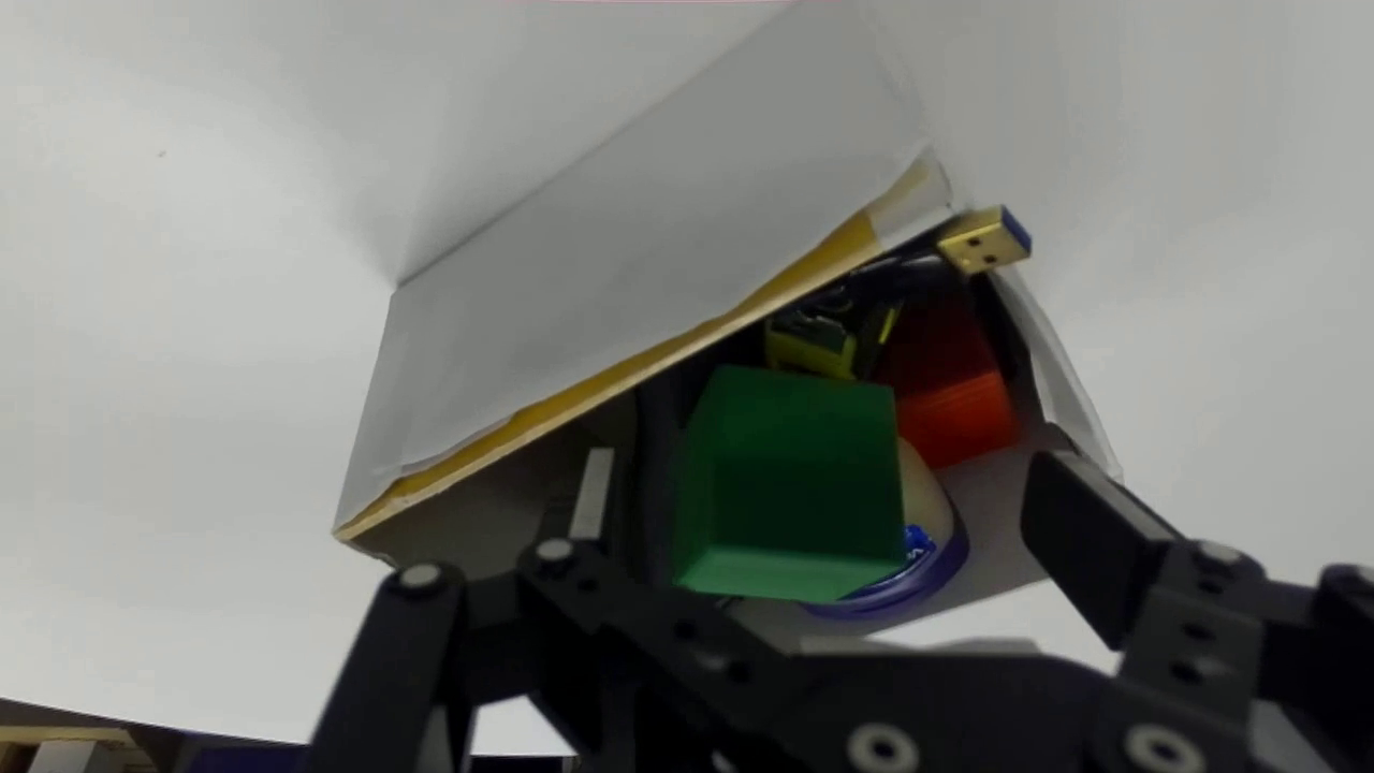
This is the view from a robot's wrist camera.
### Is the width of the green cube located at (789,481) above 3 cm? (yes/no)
yes

